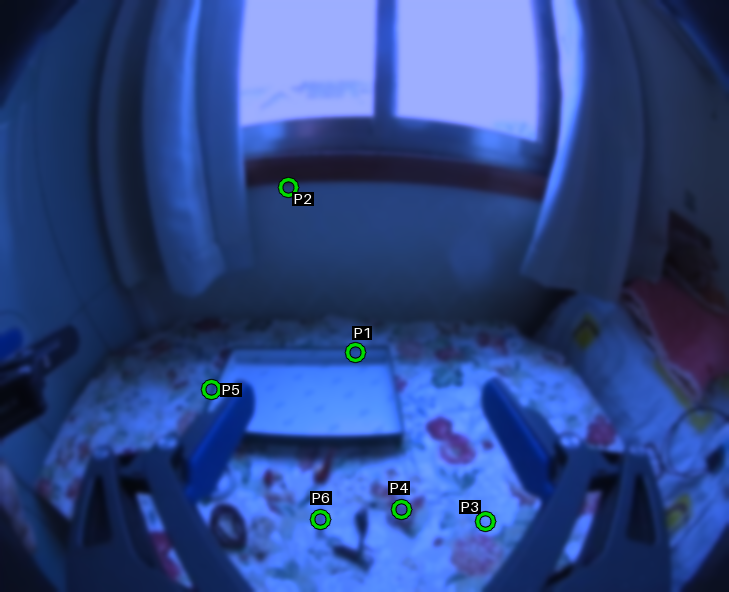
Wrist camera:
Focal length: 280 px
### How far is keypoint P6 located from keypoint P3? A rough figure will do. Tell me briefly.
Estimated: 23 cm.

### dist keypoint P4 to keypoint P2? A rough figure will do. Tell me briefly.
69 cm

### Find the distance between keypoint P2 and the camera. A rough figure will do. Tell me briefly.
Around 62 cm.

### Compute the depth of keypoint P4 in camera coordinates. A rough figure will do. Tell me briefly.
Maybe 29 cm.

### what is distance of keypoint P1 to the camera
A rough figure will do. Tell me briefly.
Roughly 56 cm from the viewpoint.

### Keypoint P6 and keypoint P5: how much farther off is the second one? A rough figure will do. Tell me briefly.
Roughly 19 cm.

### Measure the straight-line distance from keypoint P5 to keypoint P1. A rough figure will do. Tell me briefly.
Best guess: 31 cm.

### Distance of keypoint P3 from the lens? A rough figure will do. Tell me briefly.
27 cm, roughly.

